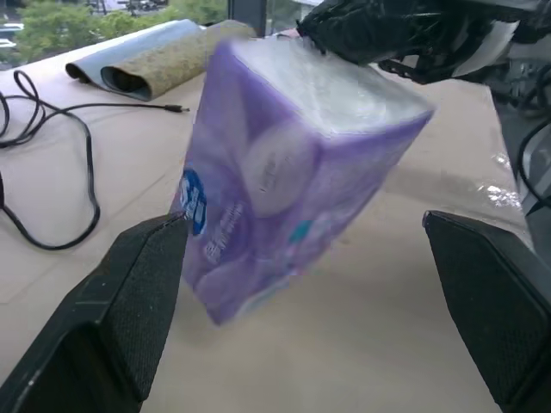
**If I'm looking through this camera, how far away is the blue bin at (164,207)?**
not in view

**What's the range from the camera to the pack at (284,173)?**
roughly 114 mm

